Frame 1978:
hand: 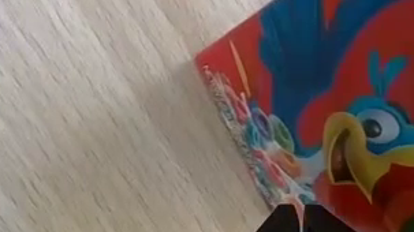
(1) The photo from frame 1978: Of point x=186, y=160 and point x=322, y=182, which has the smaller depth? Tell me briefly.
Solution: Going with point x=322, y=182.
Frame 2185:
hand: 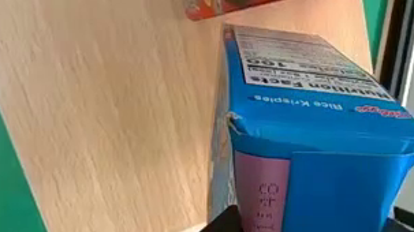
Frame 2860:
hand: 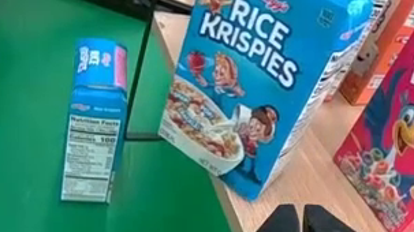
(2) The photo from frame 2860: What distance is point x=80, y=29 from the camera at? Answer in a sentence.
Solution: The camera is 0.635 m from point x=80, y=29.
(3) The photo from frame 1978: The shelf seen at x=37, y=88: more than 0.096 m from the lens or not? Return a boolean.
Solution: true
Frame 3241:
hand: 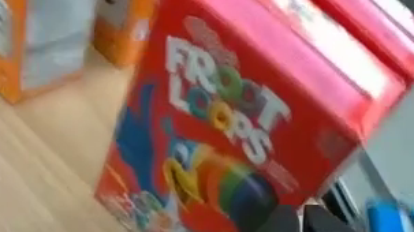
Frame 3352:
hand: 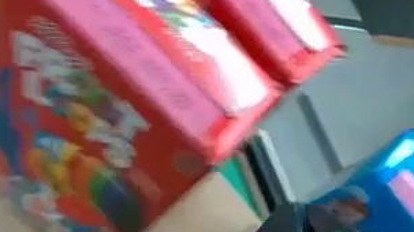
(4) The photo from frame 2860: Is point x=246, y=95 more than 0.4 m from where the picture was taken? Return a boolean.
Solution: false
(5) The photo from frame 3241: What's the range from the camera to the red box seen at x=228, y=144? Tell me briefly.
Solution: 0.142 m.
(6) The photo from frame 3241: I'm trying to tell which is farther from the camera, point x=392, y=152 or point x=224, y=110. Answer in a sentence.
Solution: Point x=392, y=152 is farther.
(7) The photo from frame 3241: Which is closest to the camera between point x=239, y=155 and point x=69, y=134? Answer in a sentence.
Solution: That's point x=239, y=155.
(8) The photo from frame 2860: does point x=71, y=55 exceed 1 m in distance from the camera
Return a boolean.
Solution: false
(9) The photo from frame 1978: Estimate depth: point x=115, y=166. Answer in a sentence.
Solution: Point x=115, y=166 sits about 0.127 m away.
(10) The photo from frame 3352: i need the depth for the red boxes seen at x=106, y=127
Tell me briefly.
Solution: 0.131 m.
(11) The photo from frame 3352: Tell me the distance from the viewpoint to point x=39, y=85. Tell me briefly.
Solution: Roughly 0.137 m from the viewpoint.
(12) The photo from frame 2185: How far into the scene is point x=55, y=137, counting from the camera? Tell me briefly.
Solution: 0.215 m.
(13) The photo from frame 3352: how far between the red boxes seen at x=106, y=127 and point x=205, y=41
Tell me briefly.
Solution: About 0.037 m, straight-line.
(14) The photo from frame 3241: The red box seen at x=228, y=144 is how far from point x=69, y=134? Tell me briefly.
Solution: Roughly 0.115 m.
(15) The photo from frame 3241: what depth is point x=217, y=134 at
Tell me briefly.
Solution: About 0.143 m.
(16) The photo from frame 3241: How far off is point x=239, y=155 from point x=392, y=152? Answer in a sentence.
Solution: The distance is about 1.953 m.
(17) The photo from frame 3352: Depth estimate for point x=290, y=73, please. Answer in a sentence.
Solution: Its depth is about 0.146 m.
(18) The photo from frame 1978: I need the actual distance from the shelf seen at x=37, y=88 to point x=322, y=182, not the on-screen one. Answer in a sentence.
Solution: They're about 0.077 m apart.
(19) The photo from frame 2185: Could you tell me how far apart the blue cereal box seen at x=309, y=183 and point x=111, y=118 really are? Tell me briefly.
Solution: 0.156 m
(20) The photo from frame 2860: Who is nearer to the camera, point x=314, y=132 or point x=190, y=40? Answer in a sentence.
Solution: Point x=190, y=40 is closest.
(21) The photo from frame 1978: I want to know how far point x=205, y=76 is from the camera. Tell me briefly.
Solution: Roughly 0.135 m.
